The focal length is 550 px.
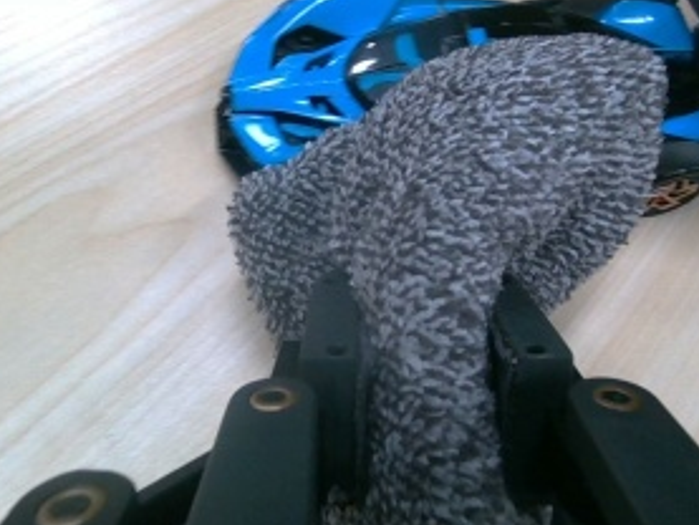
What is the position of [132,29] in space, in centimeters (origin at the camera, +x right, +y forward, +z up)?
(-6.5, 16.7, 7.0)

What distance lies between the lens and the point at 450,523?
0.220ft

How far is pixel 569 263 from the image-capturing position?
0.096 meters

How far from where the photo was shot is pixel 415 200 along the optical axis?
80 millimetres

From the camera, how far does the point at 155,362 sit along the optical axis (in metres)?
0.126

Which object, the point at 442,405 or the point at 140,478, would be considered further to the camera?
the point at 140,478

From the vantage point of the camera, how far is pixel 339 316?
0.080 meters

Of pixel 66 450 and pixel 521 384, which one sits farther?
pixel 66 450

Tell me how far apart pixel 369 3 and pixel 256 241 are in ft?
0.281

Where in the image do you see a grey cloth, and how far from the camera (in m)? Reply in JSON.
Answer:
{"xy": [470, 190], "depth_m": 0.079}

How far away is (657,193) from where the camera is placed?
154 mm

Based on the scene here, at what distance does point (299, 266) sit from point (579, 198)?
0.049 meters

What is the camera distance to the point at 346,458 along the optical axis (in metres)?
0.073

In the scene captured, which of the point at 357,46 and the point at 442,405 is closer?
the point at 442,405

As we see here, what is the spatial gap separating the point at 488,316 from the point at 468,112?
3.2cm

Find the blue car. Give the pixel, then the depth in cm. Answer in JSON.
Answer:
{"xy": [331, 64], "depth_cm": 14.4}

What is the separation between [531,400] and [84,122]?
13.7 centimetres

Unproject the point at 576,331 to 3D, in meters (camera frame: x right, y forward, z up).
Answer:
(0.061, 0.146, -0.019)

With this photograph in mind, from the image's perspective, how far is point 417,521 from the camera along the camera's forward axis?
0.225 ft
